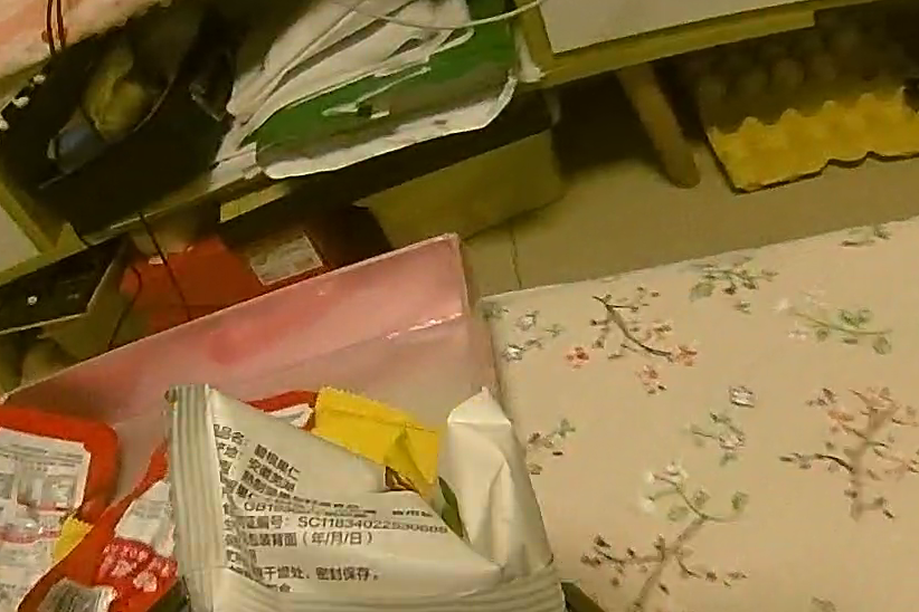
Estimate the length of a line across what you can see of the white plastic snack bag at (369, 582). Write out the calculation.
Physical span ≈ 5.4 cm
Edges: (187, 584), (558, 580)
Span in the image = √((558 − 187)² + (584 − 580)²) = 371 px
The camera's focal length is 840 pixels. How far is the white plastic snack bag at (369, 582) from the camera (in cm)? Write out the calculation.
Distance = focal length × physical span / span in the image = 840 × 5.4 / 371 = 12.2 cm
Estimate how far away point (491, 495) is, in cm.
13.0
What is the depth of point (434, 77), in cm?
63.0
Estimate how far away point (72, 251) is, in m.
0.820
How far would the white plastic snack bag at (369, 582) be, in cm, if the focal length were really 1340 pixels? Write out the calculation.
Distance = focal length × physical span / span in the image = 1340 × 5.4 / 371 = 19.5 cm
